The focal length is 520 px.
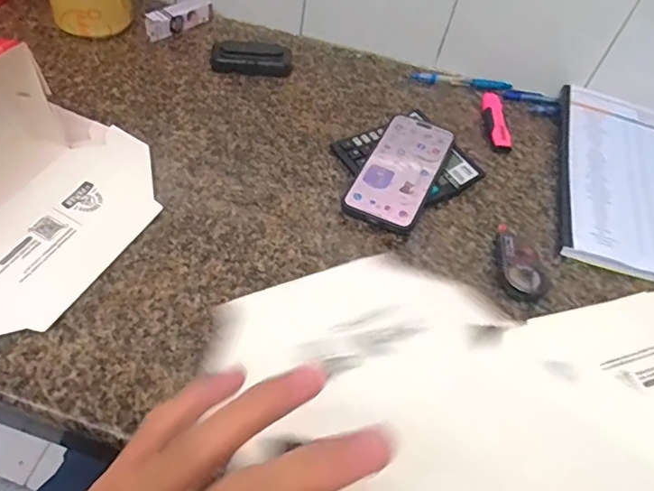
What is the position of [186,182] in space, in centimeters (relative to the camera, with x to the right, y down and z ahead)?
(-15.3, -6.8, 55.8)

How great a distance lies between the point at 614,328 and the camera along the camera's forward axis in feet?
1.654

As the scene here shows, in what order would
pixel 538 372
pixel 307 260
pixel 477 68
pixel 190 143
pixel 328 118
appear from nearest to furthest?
pixel 538 372
pixel 307 260
pixel 190 143
pixel 328 118
pixel 477 68

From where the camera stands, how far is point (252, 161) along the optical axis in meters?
0.594

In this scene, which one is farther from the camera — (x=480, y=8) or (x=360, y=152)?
(x=480, y=8)

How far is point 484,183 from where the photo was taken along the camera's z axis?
62.6 cm

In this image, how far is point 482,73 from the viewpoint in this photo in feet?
2.495

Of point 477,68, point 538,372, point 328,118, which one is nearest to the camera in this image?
point 538,372

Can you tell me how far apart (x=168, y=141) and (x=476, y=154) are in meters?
0.373

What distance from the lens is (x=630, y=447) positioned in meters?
0.433

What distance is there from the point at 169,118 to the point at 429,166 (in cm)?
31.2

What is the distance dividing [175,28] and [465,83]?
16.45 inches

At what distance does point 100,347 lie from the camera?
0.427 metres

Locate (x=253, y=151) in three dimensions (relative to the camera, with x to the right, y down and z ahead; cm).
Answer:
(-8.6, -11.0, 60.6)

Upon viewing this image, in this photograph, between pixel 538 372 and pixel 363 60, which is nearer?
pixel 538 372

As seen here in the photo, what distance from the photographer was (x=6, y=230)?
0.465 metres

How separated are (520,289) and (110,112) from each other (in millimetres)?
500

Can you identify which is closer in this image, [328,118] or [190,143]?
[190,143]

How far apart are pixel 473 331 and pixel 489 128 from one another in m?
0.334

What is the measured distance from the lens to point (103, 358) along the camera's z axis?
16.59 inches

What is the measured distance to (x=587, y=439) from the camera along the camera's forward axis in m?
0.421

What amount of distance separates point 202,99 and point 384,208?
10.98 inches

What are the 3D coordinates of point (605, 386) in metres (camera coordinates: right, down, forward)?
(0.237, 0.121, 0.464)
